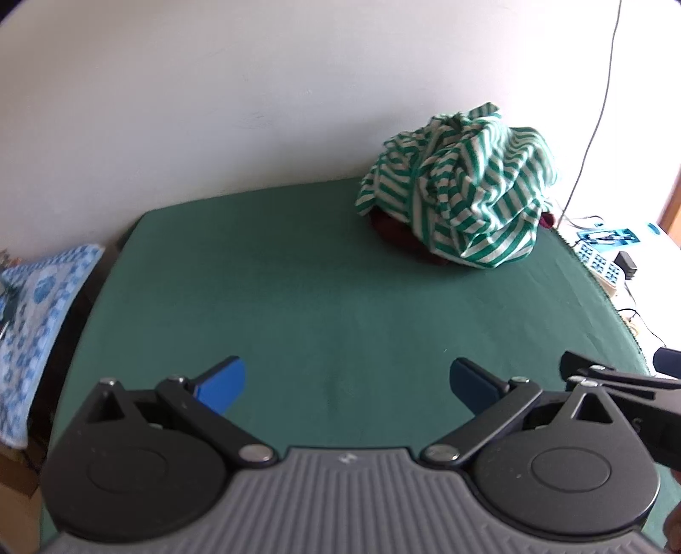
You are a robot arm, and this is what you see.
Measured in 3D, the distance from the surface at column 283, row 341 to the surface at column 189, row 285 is 18.1 cm.
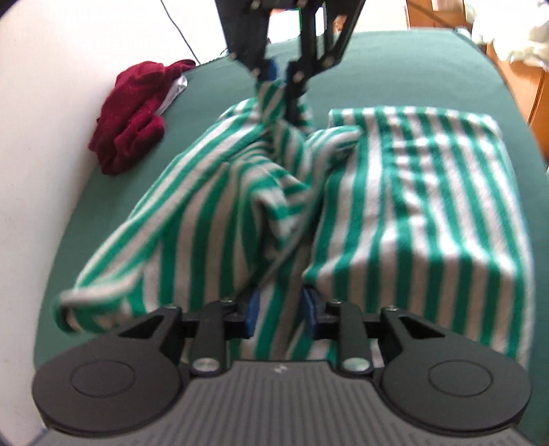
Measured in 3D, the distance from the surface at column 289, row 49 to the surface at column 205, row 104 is 17.7 cm.
